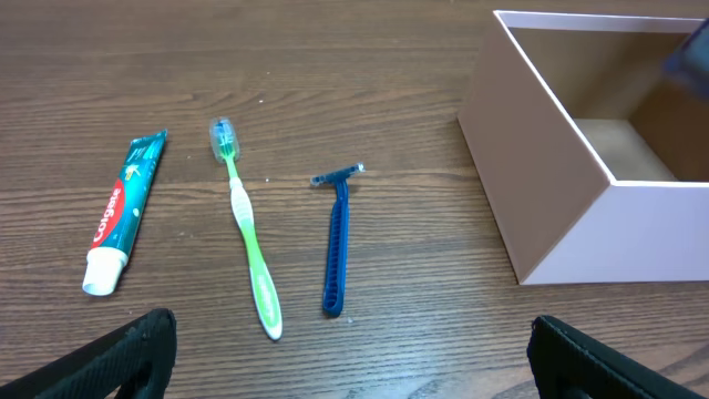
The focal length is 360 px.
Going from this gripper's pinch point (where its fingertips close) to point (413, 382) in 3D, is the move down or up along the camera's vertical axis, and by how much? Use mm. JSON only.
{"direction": "down", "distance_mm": 66}

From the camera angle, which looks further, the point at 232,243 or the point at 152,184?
the point at 152,184

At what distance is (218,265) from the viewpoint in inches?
9.25

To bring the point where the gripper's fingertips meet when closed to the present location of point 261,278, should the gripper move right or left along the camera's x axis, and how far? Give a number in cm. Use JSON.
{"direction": "left", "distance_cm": 5.8}

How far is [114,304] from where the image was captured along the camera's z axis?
8.42 inches

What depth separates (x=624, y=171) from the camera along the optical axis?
1.042ft

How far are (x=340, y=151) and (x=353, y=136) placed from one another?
2.3cm

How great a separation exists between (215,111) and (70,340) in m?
0.22

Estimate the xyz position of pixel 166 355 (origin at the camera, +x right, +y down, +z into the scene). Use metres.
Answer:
(-0.048, 0.039, 0.091)

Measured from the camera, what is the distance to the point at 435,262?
0.25m

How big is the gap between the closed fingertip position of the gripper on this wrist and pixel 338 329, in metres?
0.12

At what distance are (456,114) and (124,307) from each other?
1.036ft

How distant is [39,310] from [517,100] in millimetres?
324

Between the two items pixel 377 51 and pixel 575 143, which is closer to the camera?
pixel 575 143

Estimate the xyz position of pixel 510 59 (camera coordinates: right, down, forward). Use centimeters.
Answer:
(10.5, -9.7, 24.5)

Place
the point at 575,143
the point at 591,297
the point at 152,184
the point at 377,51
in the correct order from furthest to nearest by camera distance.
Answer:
the point at 377,51 > the point at 152,184 > the point at 591,297 > the point at 575,143

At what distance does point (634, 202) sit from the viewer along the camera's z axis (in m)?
0.17

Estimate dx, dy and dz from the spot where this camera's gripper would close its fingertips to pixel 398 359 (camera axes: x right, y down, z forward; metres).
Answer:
(0.025, 0.056, 0.108)

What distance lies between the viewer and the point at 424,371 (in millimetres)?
200

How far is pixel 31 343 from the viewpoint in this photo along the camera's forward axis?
0.20 meters

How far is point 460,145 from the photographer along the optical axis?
327 millimetres

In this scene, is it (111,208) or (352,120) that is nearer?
(111,208)

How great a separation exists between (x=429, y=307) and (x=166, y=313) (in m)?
0.17

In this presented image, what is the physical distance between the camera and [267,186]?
282 mm

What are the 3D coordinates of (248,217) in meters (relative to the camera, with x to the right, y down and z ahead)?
(-0.076, 0.012, 0.253)

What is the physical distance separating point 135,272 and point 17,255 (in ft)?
0.26

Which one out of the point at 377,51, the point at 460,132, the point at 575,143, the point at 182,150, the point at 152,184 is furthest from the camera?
the point at 377,51
